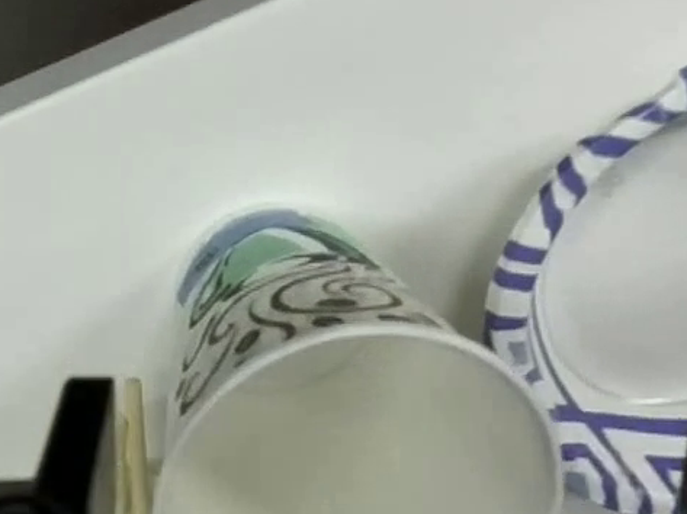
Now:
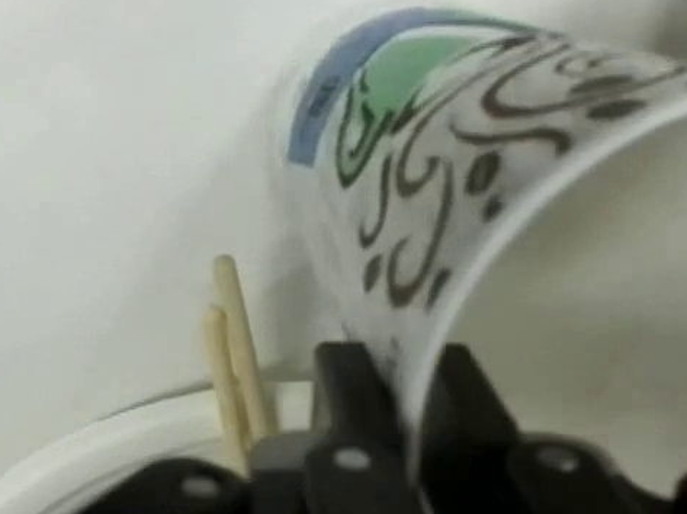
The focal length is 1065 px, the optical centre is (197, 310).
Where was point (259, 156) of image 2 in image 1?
[169, 302]
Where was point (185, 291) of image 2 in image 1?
hidden
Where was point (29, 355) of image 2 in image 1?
out of view
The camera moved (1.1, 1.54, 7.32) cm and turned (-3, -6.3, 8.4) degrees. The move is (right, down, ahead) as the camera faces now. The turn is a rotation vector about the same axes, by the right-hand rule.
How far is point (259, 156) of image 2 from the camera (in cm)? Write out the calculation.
Match in image 1: (169, 302)
Lens distortion: small
Without the rotation = (169, 302) rotated by (3, 6.3, -8.4) degrees = (281, 242)
Disparity in y = 242 − 156 = 86 px
Pixels from centre = 242 − 310 = -68 px
Depth = (focal length × move down − pixels from centre × move ahead) / disparity = (1065 × 1.54 − (-68) × 7.32) / 86 = (1640.1 − (-497.76)) / 86 = 2137.86 / 86 = 24.9 cm
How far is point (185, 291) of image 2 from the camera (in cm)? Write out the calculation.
Match in image 1: hidden, so can't triangulate
Depth ≈ 26.4 cm
